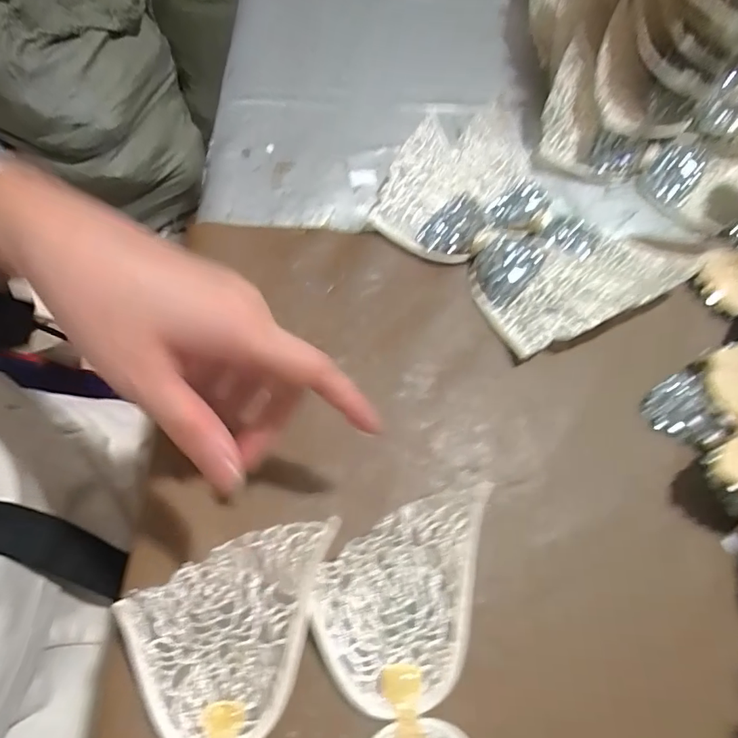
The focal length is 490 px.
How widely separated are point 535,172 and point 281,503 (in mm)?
335

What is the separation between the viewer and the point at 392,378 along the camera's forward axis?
1.078 feet

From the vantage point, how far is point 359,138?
0.432 m

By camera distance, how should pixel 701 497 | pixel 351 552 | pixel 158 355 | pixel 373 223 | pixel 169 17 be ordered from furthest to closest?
pixel 169 17, pixel 373 223, pixel 701 497, pixel 351 552, pixel 158 355

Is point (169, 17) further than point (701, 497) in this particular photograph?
Yes

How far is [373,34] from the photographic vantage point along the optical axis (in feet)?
2.332

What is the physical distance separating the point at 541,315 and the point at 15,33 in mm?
1125

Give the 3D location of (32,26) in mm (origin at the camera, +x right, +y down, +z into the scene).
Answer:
(-614, -626, 893)

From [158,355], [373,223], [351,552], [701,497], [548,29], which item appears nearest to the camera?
[158,355]

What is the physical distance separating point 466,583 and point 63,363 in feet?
1.627

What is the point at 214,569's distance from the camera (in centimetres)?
25.0

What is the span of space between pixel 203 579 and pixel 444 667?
0.133 meters

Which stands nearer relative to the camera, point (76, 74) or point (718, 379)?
point (718, 379)

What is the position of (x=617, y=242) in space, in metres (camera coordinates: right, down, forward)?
(0.195, -0.099, 0.383)

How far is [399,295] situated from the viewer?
352 millimetres

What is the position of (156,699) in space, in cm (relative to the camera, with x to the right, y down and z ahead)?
(-10.4, 16.2, 24.0)

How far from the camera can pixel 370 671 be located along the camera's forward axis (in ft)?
0.838

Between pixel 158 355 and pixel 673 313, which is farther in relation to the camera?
pixel 673 313

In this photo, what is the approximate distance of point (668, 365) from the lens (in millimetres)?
368

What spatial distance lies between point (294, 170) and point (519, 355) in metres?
0.236

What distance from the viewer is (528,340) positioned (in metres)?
0.339

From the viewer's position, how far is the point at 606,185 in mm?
420

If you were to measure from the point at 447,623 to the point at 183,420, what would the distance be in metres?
0.176
